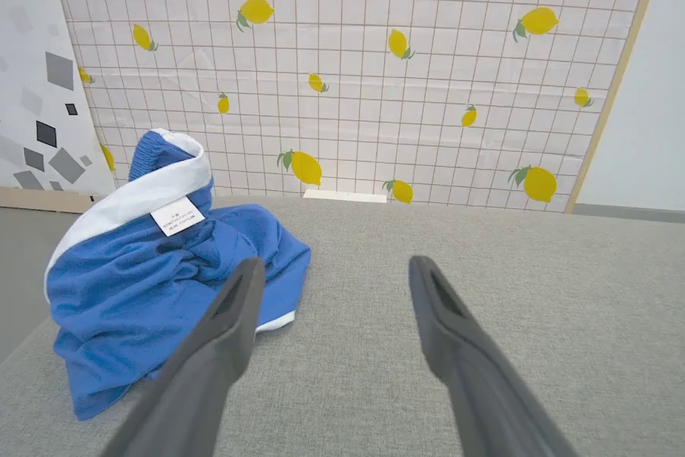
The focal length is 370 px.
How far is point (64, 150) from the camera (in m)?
1.027
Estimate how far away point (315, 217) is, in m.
0.421
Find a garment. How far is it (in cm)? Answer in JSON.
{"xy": [156, 285], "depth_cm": 23.2}
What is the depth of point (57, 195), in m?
1.126
